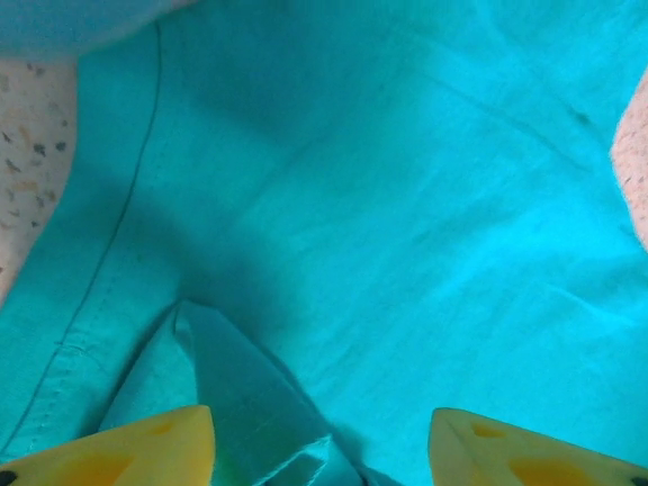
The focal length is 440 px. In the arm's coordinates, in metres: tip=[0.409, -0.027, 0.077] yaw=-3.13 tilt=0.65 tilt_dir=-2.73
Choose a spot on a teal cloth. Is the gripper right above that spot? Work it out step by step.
Teal cloth: at (341, 222)
Spot straight below the gripper: (244, 365)
Gap right in the image: about 0.049 m
Gap up in the image: about 0.034 m
Image right, in the arm's axes = (cos(yaw), sin(yaw)) = (cos(-3.13), sin(-3.13)) = (-1.000, -0.012)
Image up, in the arm's axes = (-sin(yaw), cos(yaw)) = (0.012, -1.000)
Move = gap right * image right + gap up * image up = 0.049 * (-1.000, -0.012) + 0.034 * (0.012, -1.000) = (-0.049, -0.035) m
New position = tip + move = (0.409, -0.027) + (-0.049, -0.035) = (0.360, -0.062) m
Distance to move = sqrt((-0.049)^2 + (-0.035)^2) = 0.060 m
Lined up (within 0.02 m)? 0.060 >= 0.02, so no
